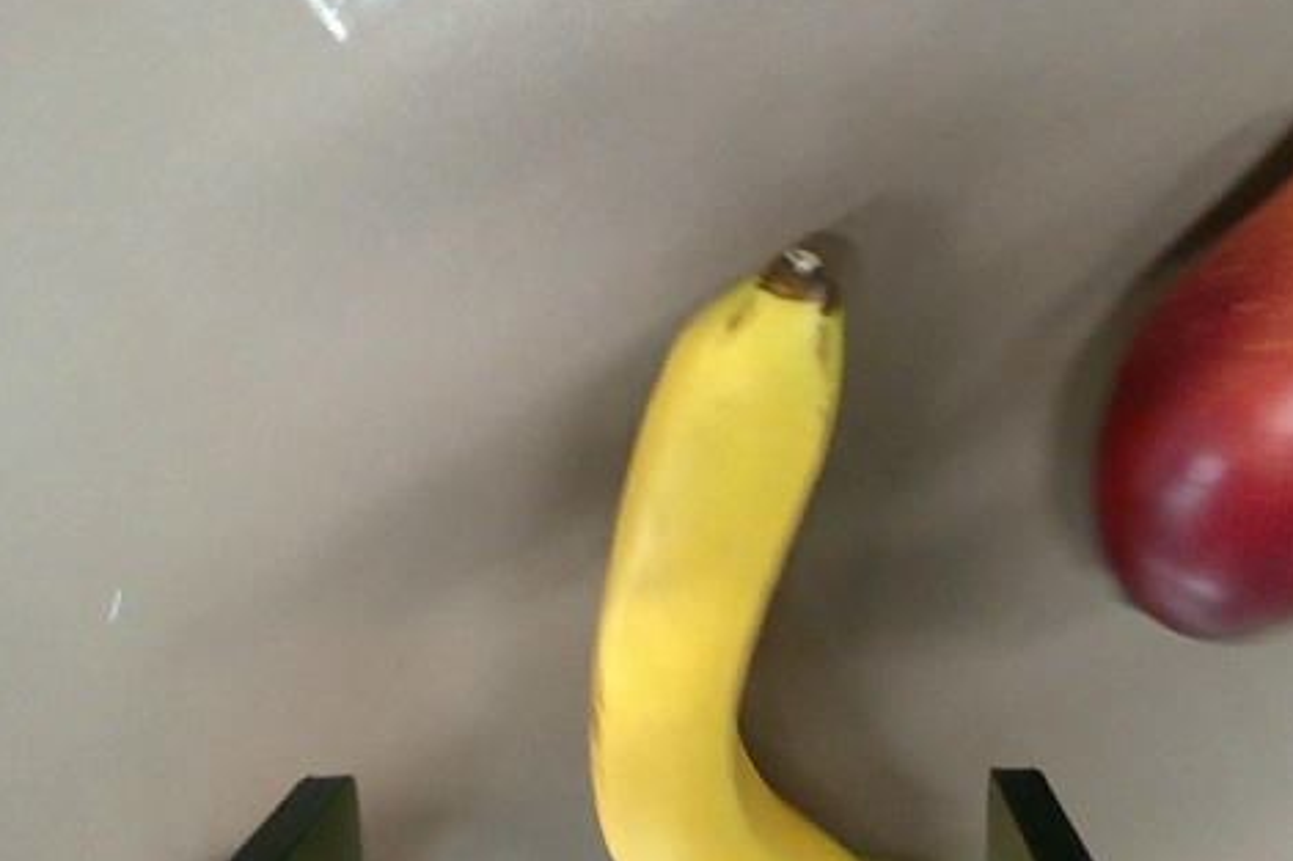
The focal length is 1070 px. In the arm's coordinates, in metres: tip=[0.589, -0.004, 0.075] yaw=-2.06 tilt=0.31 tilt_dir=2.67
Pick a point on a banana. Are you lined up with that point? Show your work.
Banana: pixel (697, 642)
Where the gripper would land: (691, 610)
Offset right in the picture ≈ 0.001 m
Offset up in the picture ≈ -0.008 m
Picture right, in the arm's axes = (cos(yaw), sin(yaw)) = (cos(-2.06), sin(-2.06)) = (-0.470, -0.883)
Picture up, in the arm's axes = (-sin(yaw), cos(yaw)) = (0.883, -0.470)
Move = offset right × picture right + offset up × picture up = 0.001 × (-0.470, -0.883) + (-0.008) × (0.883, -0.470) = (-0.008, 0.003) m
New position = tip + move = (0.589, -0.004) + (-0.008, 0.003) = (0.581, -0.001) m
Distance to move = √((-0.008)² + 0.003²) = 0.009 m
Lined up (within 0.02 m)? 0.009 < 0.02, so yes
